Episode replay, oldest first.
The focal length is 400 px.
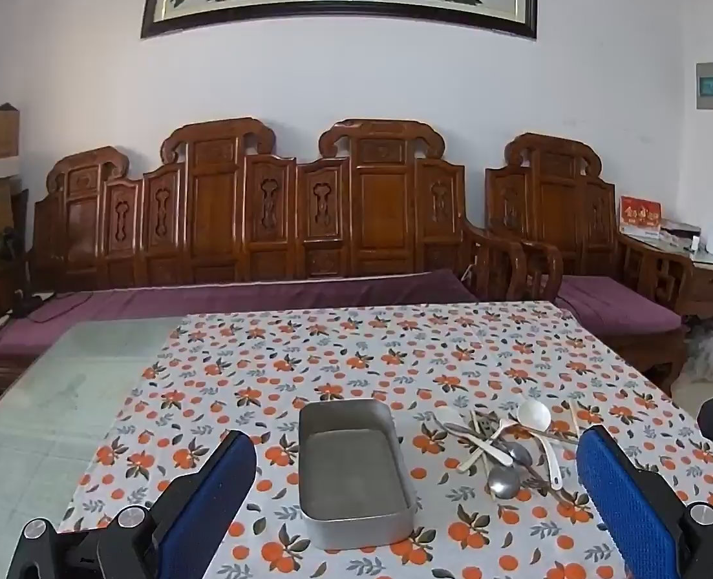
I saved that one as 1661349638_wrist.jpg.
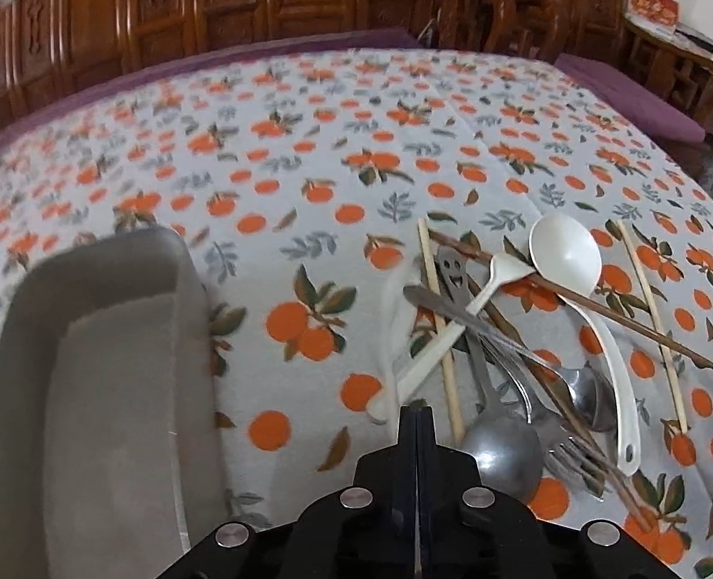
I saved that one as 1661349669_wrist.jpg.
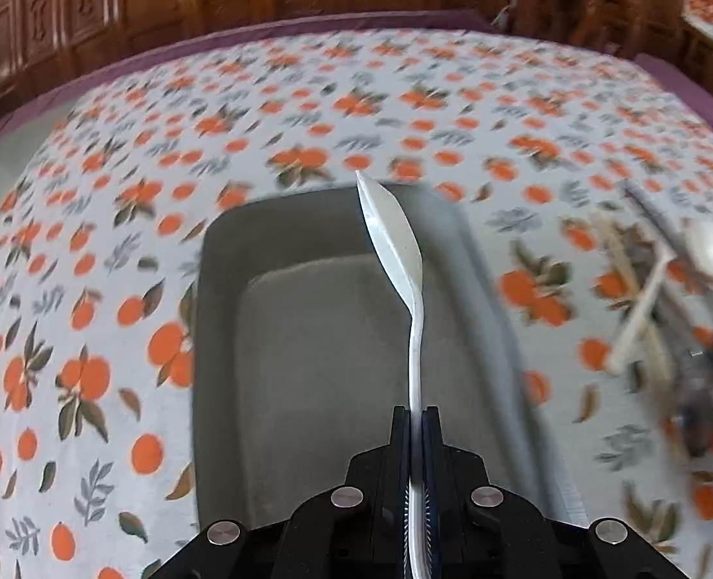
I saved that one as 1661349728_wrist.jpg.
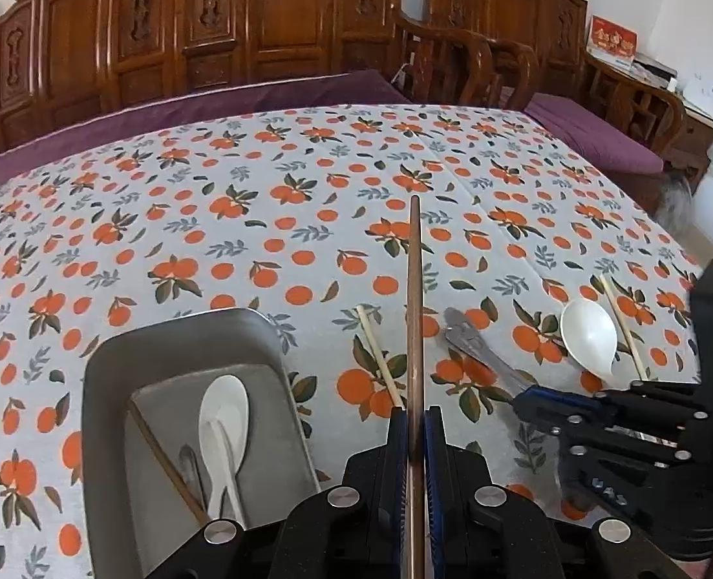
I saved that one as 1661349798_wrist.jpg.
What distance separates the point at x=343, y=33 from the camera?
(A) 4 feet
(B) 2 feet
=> A
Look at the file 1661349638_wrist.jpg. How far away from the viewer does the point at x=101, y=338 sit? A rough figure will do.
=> 3 feet
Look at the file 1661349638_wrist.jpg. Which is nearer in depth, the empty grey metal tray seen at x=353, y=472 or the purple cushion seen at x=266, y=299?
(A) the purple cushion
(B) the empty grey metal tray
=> B
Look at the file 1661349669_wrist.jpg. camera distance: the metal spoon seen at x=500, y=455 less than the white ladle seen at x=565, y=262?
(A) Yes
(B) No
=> A
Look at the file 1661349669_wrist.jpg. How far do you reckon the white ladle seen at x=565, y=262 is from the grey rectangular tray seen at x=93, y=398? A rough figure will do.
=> 1 foot
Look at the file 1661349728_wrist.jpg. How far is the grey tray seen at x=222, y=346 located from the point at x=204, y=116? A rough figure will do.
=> 1 foot
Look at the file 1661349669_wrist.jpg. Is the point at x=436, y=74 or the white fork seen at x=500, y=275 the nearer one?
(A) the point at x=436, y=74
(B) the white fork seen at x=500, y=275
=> B
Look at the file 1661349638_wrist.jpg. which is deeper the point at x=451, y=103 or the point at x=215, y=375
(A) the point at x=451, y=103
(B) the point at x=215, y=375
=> A
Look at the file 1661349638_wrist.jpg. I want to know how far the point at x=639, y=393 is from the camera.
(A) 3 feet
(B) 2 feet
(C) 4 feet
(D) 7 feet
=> B
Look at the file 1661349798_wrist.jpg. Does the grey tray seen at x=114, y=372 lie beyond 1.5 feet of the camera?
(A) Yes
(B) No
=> B
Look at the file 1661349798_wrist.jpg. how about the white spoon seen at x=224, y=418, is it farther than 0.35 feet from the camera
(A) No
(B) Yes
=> B
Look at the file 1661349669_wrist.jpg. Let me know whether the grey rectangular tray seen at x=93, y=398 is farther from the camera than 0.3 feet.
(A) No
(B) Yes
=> B
